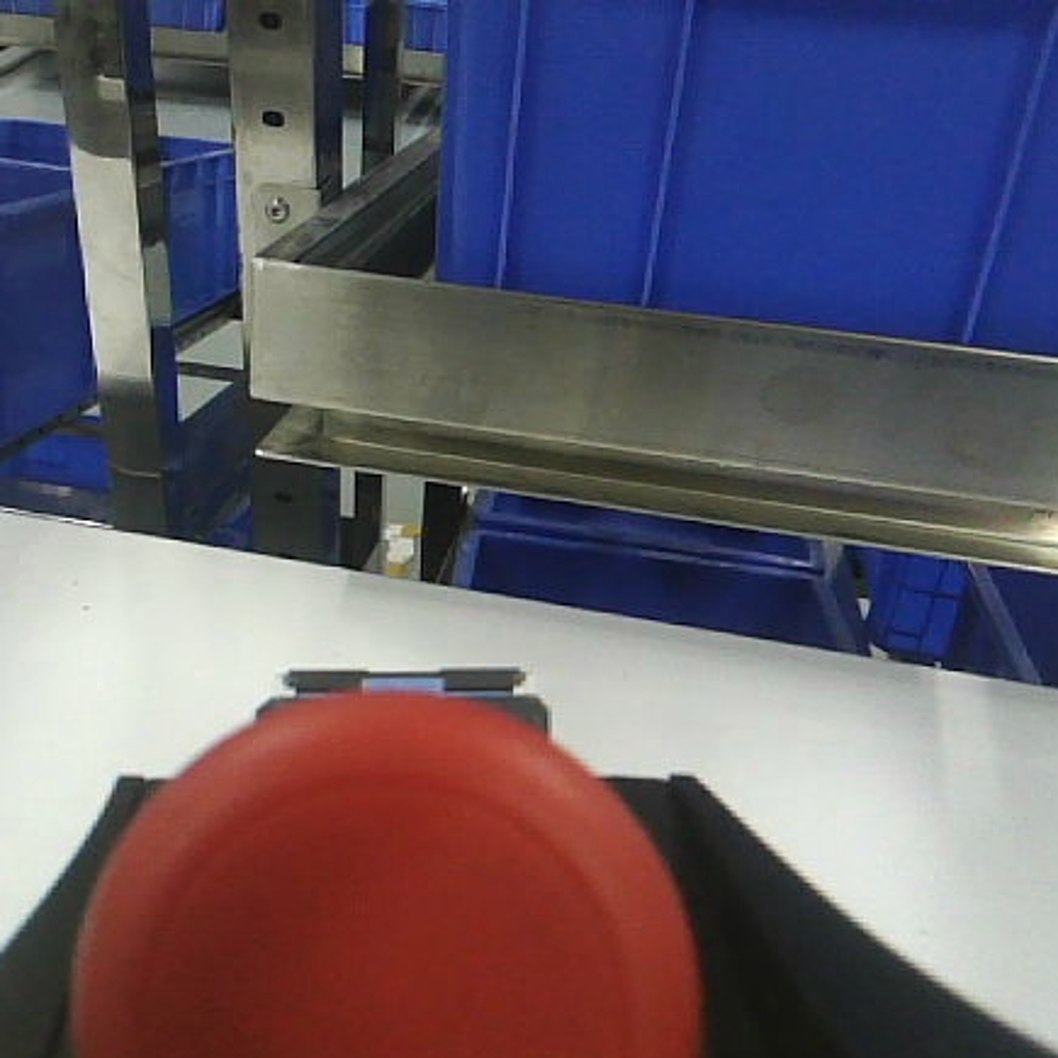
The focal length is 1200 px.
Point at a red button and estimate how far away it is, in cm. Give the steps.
Location: (385, 937)
Edges: (83, 931), (689, 931)
Apparent size = 689 - 83 = 606 px
Physical size ~ 3.9 cm
Depth = focal length * physical size / apparent size = 1200 * 3.9 / 606 = 7.7 cm
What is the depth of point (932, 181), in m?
0.496
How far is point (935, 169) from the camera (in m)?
0.493
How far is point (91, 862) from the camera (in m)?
0.096
